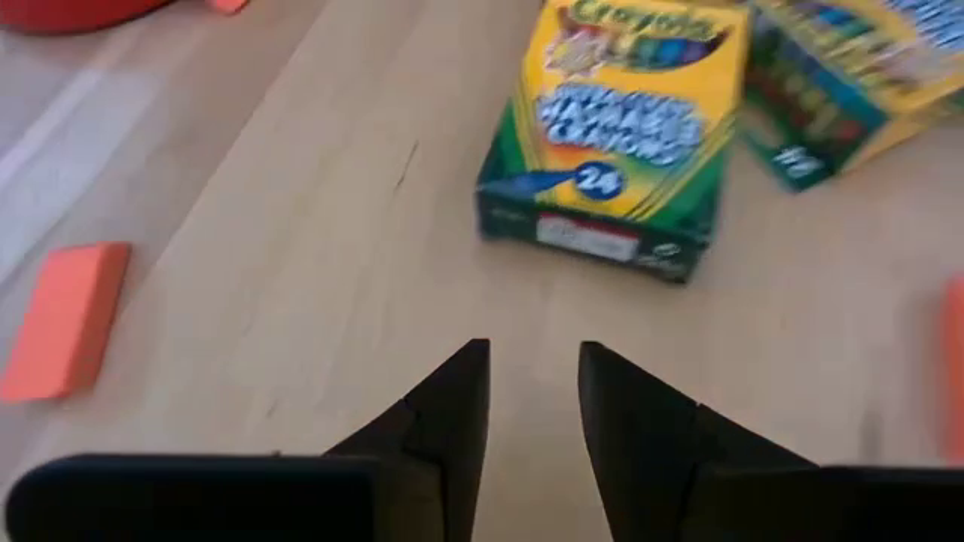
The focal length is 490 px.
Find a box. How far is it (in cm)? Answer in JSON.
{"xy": [600, 178], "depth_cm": 14.9}
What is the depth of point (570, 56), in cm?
17.2
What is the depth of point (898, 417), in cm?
13.9
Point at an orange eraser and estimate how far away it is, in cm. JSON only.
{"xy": [62, 339], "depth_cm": 15.4}
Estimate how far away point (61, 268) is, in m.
0.165
